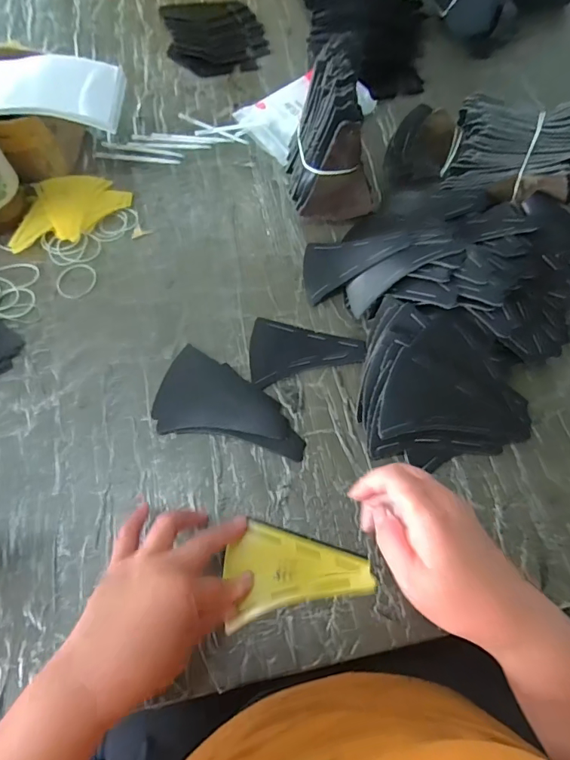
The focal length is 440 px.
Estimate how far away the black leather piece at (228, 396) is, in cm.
43.8
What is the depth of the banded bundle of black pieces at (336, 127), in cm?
49.9
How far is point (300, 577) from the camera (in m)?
0.37
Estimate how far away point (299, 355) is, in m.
0.46
